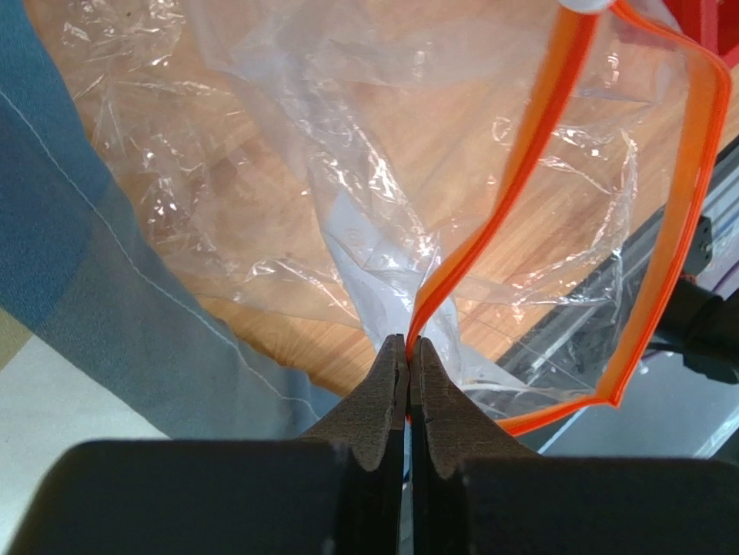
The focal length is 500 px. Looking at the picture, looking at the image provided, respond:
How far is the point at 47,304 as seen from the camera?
13.7 centimetres

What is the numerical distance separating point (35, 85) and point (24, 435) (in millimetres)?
99

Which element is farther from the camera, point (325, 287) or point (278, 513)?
point (325, 287)

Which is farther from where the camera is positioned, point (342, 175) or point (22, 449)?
point (342, 175)

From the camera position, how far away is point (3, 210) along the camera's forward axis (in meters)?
0.131

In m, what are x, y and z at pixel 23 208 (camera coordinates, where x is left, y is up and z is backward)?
(0.089, 0.018, -0.136)

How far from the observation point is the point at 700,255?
50.2 cm

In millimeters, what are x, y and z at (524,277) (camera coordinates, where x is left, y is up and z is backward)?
(-128, 0, -401)

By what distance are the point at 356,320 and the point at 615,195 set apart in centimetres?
25.2

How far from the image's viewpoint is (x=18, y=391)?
13.1 cm

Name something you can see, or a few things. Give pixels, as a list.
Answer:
- orange-red zipper [670,232]

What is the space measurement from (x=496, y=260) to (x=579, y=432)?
0.949 ft

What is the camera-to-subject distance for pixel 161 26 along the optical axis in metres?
0.222

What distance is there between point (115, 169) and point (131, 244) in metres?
0.071

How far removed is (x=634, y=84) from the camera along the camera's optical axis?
1.169ft

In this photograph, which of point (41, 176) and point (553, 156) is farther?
point (553, 156)

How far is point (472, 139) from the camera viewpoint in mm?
315

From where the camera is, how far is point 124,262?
0.573ft
